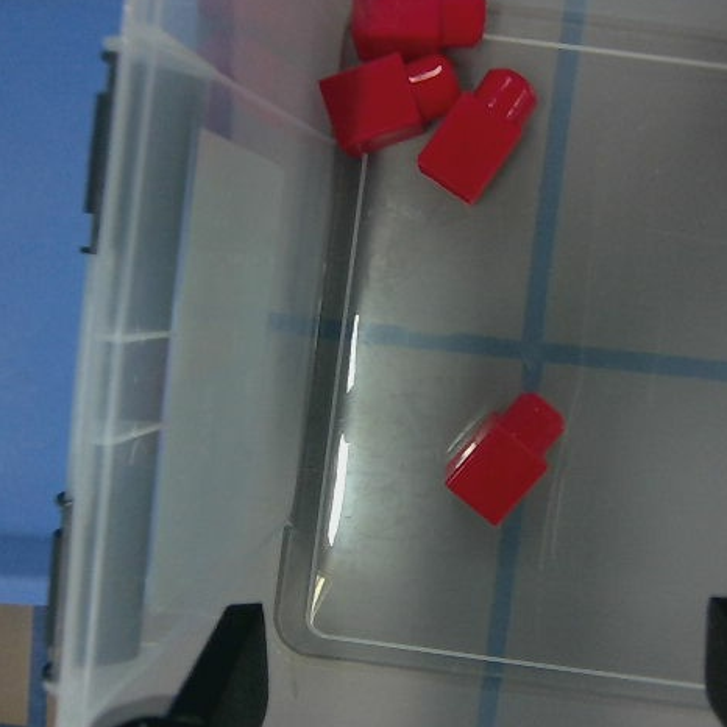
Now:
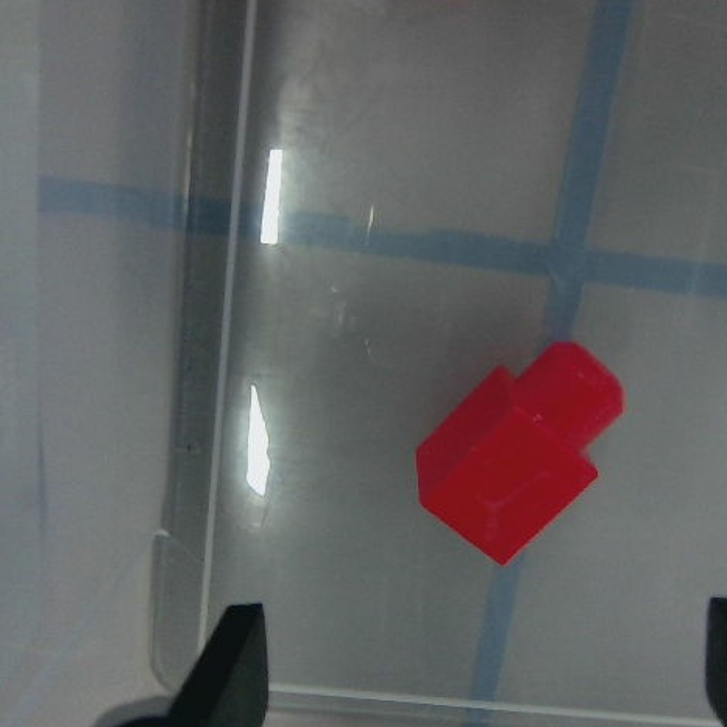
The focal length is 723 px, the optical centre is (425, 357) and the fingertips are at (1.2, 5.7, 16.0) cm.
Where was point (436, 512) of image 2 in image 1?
[456, 493]
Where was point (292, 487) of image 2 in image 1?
[370, 492]
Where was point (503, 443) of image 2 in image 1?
[492, 448]
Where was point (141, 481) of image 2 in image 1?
[283, 482]
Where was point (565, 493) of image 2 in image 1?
[529, 478]
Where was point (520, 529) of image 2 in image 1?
[504, 501]
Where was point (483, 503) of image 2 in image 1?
[482, 486]
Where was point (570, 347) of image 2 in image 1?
[531, 396]
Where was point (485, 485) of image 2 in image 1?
[484, 476]
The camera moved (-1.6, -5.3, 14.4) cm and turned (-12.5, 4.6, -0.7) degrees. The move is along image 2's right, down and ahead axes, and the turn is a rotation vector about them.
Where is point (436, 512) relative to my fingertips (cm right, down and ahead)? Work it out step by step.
Match in image 1: (456, 493)
Lens distortion: small
With the camera's turn undone = (456, 493) rotated by (12.5, -4.6, 0.7) degrees = (397, 334)
Disparity in y = 334 - 512 = -178 px
Pixels from centre = 334 - 357 = -23 px
Depth = (focal length * move down - pixels from centre * move ahead) / disparity = (723 * (-5.3) - (-23) * 14.4) / (-178) = (-3831.9 - (-331.2)) / (-178) = -3500.7 / (-178) = 19.7 cm
Right of the camera = (x - centre x) * depth / focal length = (436 - 425) * 19.7 / 723 = 0.3 cm
Down from the camera = (y - centre y) * depth / focal length = (512 - 357) * 19.7 / 723 = 4.2 cm
From the fingertips = (right, down, depth) - fingertips = (0.3, 4.2, 19.7) - (1.2, 5.7, 16.0) = (-0.9, -1.5, 3.7) cm
Would closing now pinch that exact spot? no
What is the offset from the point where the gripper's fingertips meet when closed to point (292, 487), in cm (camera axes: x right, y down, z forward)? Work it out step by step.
Match in image 1: (370, 492)
Lens distortion: small
With the camera's turn undone = (370, 492) rotated by (12.5, -4.6, 0.7) degrees = (312, 332)
Disparity in y = 332 - 487 = -155 px
Pixels from centre = 332 - 357 = -25 px
Depth = (focal length * move down - pixels from centre * move ahead) / disparity = (723 * (-5.3) - (-25) * 14.4) / (-155) = (-3831.9 - (-360)) / (-155) = -3471.9 / (-155) = 22.4 cm
Right of the camera = (x - centre x) * depth / focal length = (292 - 425) * 22.4 / 723 = -4.1 cm
Down from the camera = (y - centre y) * depth / focal length = (487 - 357) * 22.4 / 723 = 4.0 cm
From the fingertips = (right, down, depth) - fingertips = (-4.1, 4.0, 22.4) - (1.2, 5.7, 16.0) = (-5.3, -1.7, 6.4) cm
Would closing now pinch that exact spot? no
